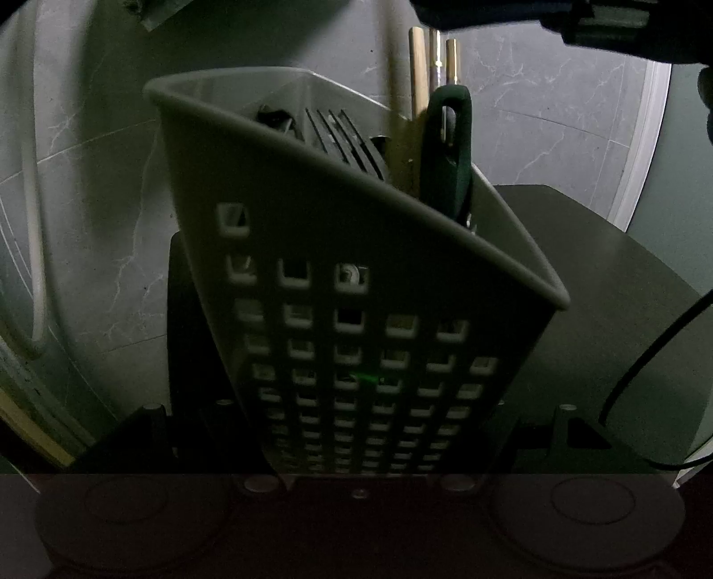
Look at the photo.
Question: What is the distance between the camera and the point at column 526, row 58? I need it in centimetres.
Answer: 38.7 cm

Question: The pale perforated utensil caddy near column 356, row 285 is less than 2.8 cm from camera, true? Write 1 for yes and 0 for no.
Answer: 0

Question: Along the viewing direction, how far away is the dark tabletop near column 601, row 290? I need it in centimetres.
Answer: 31.6 cm

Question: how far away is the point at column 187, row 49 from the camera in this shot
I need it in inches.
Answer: 9.2 in

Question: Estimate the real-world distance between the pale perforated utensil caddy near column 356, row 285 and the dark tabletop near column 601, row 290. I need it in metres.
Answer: 0.383 m

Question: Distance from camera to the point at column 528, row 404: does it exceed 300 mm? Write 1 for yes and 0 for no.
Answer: 0

